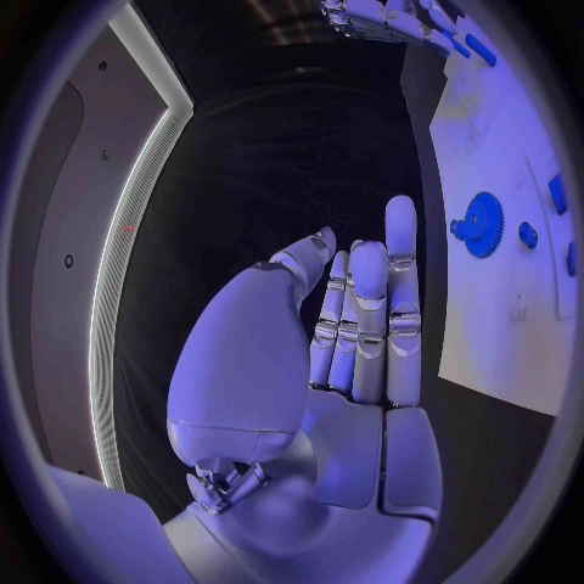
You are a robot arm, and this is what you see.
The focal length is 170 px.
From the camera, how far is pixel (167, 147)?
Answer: 95.3 centimeters
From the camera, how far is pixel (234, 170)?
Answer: 72.1 centimeters
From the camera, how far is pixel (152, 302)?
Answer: 79.8 centimeters
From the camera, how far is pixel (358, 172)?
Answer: 55.3 centimeters
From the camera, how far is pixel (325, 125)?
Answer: 61.2 centimeters
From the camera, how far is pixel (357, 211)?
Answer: 54.2 centimeters
